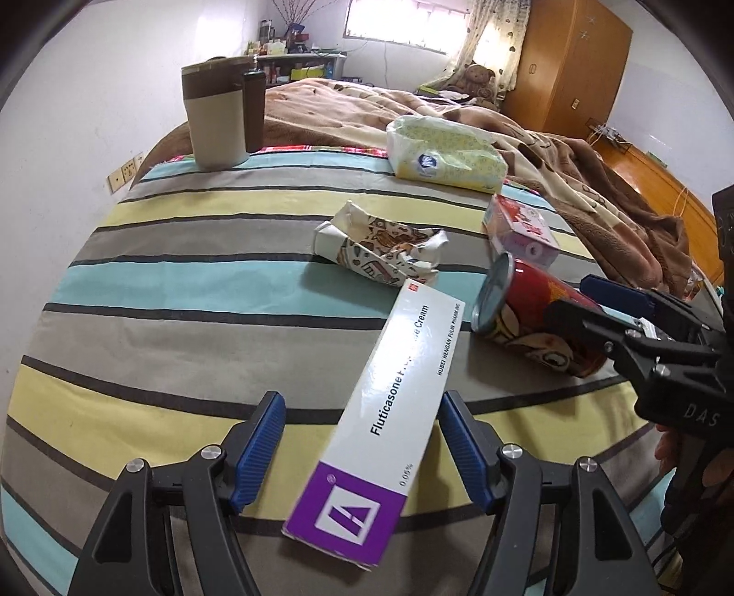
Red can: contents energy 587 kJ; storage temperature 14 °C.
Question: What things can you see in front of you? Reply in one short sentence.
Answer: I can see a cream box, a red can, a crumpled piece of patterned paper, a small red and white box, a pack of tissues or wipes, a mug and a brown blanket.

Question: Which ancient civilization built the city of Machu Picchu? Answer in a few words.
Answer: The Inca civilization

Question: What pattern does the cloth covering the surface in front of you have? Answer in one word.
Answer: Striped

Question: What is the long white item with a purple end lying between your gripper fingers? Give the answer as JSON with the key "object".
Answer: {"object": "box of fluticasone cream"}

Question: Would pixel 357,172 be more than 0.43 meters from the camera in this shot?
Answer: No

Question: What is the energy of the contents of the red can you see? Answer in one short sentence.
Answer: The contents of the red can have an energy of 587 kJ.

